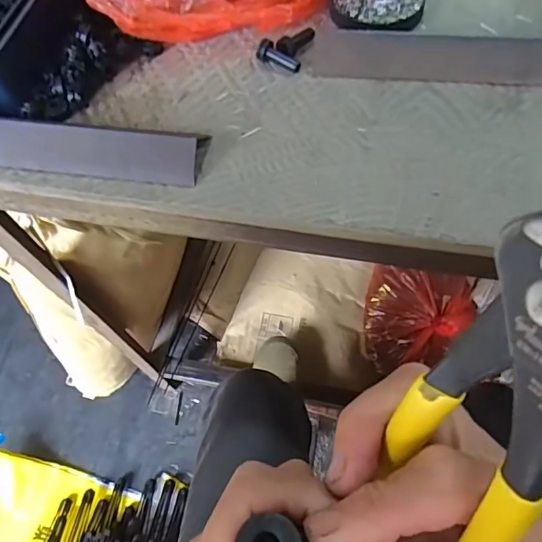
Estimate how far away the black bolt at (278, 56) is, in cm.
42.1
